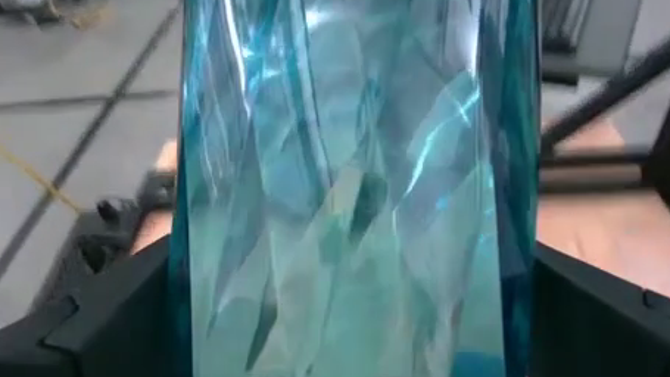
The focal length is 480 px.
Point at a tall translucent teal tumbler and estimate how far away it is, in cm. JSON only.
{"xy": [348, 308], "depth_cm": 7.4}
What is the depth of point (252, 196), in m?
0.08
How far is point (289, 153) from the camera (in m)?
0.08
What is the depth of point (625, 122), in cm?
70.5
